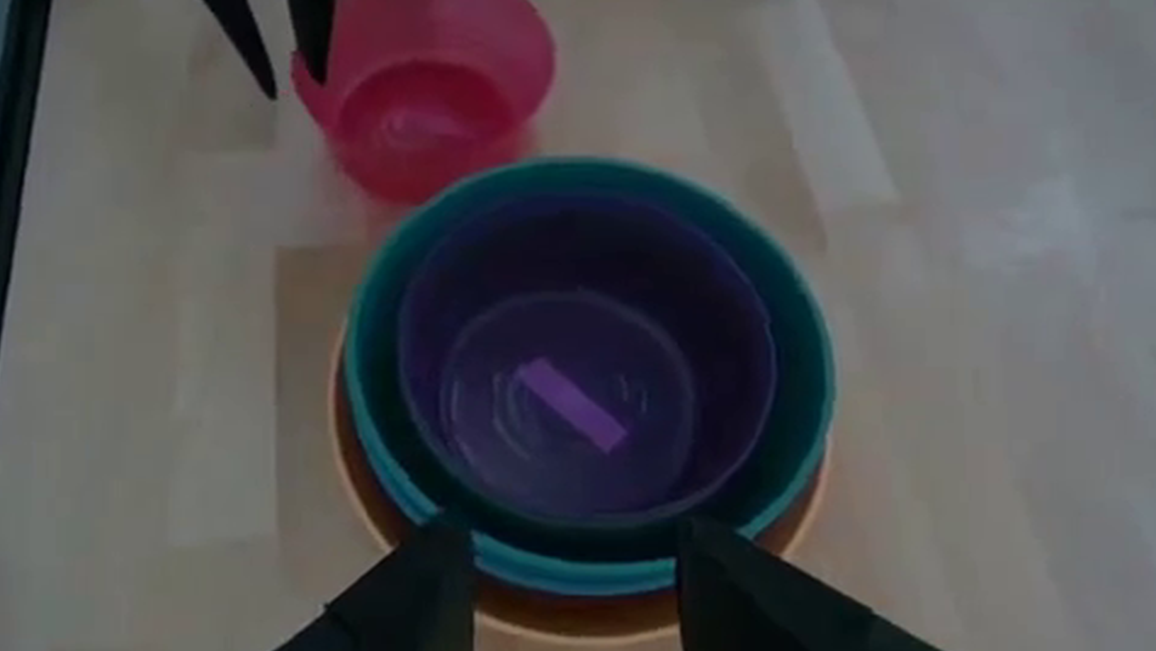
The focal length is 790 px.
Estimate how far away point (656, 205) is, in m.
0.28
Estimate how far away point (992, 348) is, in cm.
35.0
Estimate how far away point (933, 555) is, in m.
0.31
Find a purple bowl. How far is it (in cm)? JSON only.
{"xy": [588, 348], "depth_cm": 28.6}
